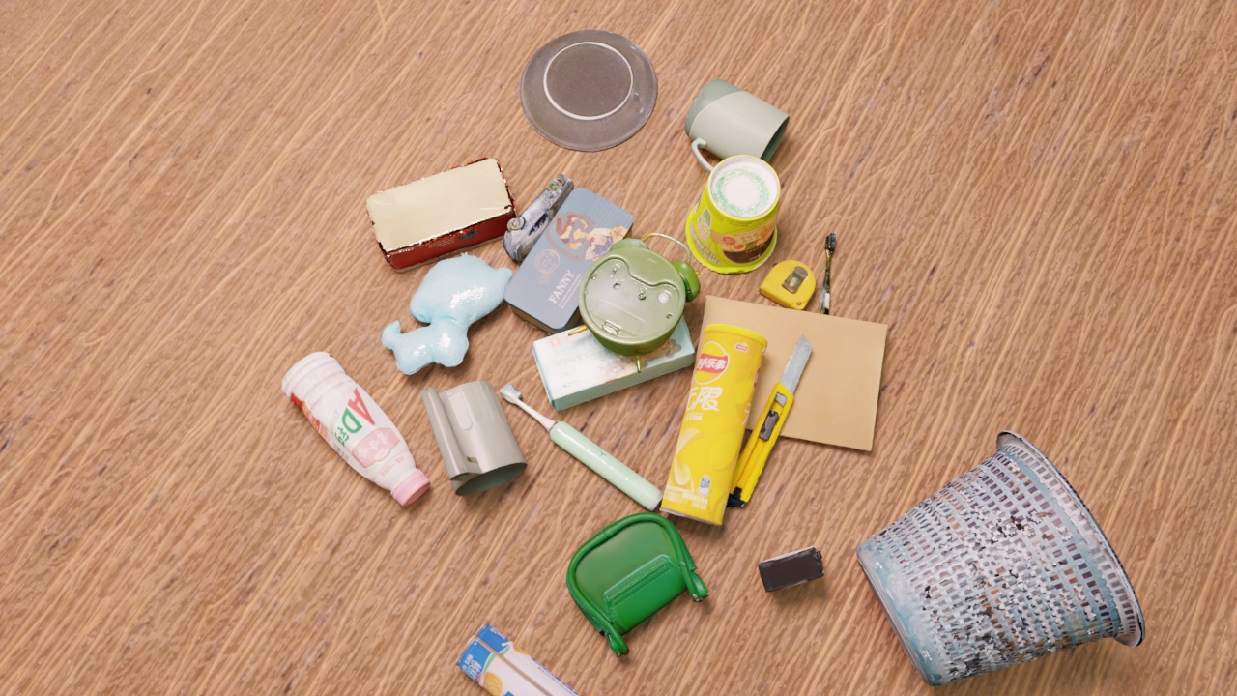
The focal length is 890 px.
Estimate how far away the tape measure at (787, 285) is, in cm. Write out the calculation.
Edge pixels: (769, 271), (812, 296)
Actual size ≈ 5.9 cm
Apparent size = √((812 − 769)² + (296 − 271)²) = 50 px
Distance from the camera = focal length × actual size ÷ apparent size = 890 × 5.9 ÷ 50 = 105.0 cm
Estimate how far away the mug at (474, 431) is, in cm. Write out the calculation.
Edge pixels: (458, 385), (494, 487)
Actual size ≈ 11.7 cm
Apparent size = √((494 − 458)² + (487 − 385)²) = 108 px
Distance from the camera = focal length × actual size ÷ apparent size = 890 × 11.7 ÷ 108 = 96.4 cm
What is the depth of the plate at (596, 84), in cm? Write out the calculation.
Edge pixels: (518, 89), (657, 89)
Actual size ≈ 17.8 cm
Apparent size = 657 − 518 = 139 px
Distance from the camera = focal length × actual size ÷ apparent size = 890 × 17.8 ÷ 139 = 114.0 cm
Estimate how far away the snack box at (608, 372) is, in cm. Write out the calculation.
Edge pixels: (540, 377), (688, 328)
Actual size ≈ 17.9 cm
Apparent size = √((688 − 540)² + (377 − 328)²) = 156 px
Distance from the camera = focal length × actual size ÷ apparent size = 890 × 17.9 ÷ 156 = 102.1 cm
